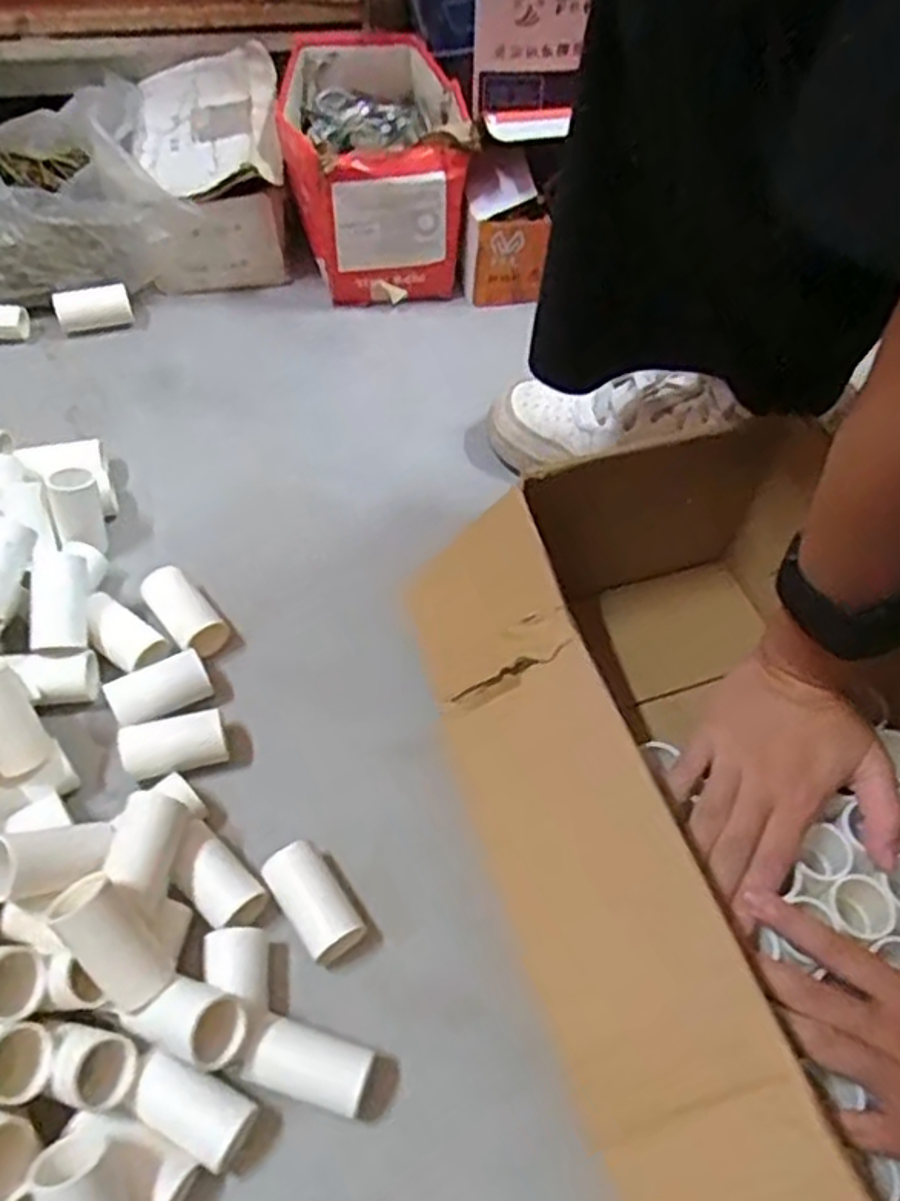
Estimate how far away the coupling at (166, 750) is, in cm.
49.5
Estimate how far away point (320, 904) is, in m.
0.430
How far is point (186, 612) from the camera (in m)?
0.529
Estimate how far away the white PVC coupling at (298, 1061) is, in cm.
39.9
